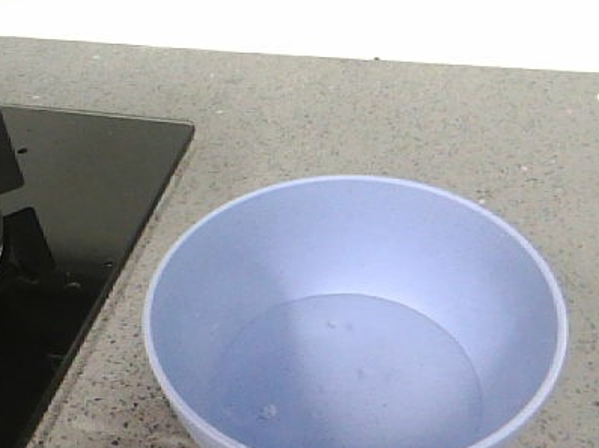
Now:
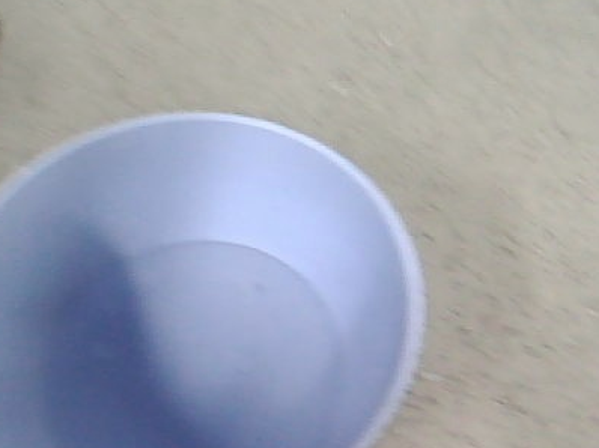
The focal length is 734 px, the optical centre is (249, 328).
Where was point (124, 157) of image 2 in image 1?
[303, 213]
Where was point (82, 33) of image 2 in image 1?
[260, 144]
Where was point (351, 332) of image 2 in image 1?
[493, 375]
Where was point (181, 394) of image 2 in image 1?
[326, 419]
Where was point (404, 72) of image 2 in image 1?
[541, 193]
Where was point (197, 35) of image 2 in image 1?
[358, 152]
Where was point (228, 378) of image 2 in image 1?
[370, 410]
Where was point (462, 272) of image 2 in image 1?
[595, 355]
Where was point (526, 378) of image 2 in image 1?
out of view
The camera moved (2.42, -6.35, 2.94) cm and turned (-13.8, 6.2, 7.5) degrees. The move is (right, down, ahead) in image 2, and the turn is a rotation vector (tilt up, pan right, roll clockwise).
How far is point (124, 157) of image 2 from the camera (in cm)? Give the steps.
Same point in image 1: (303, 213)
Lens distortion: small
With the camera's turn undone = (303, 213) rotated by (13.8, -6.2, -7.5) degrees = (196, 20)
Shift in y = 20 − 157 = -137 px
Pixels from centre = 20 − 328 = -308 px
Depth = (focal length × move down − pixels from centre × move ahead) / shift = (734 × (-6.35) − (-308) × 2.94) / (-137) = (-4660.9 − (-905.52)) / (-137) = -3755.38 / (-137) = 27.4 cm
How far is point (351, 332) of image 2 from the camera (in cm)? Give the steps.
Same point in image 1: (493, 375)
Lens distortion: small
With the camera's turn undone = (493, 375) rotated by (13.8, -6.2, -7.5) degrees = (403, 171)
Shift in y = 171 − 332 = -161 px
Pixels from centre = 171 − 328 = -157 px
Depth = (focal length × move down − pixels from centre × move ahead) / shift = (734 × (-6.35) − (-157) × 2.94) / (-161) = (-4660.9 − (-461.58)) / (-161) = -4199.32 / (-161) = 26.1 cm
